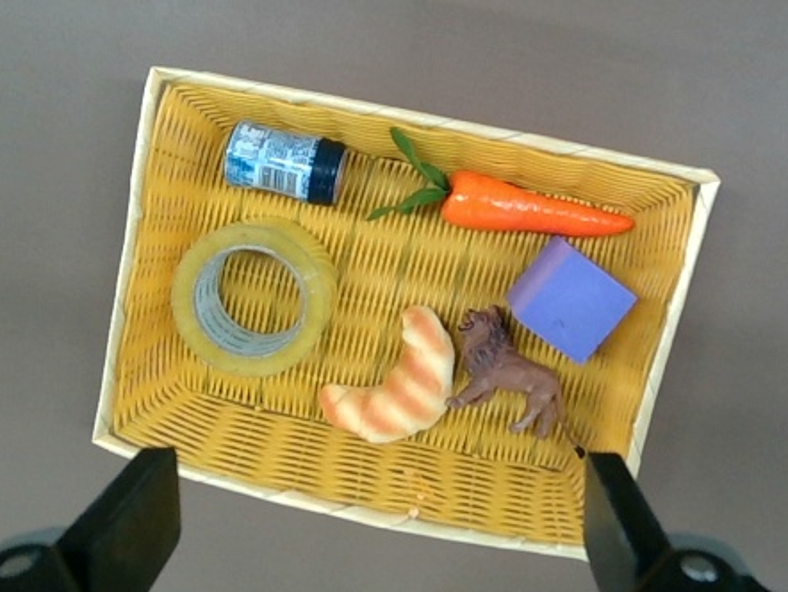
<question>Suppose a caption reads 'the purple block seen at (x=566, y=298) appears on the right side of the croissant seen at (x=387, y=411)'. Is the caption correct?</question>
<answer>yes</answer>
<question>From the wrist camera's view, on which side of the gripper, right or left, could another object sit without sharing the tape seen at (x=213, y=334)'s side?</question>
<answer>right</answer>
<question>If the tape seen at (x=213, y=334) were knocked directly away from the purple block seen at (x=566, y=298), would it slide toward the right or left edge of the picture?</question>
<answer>left</answer>
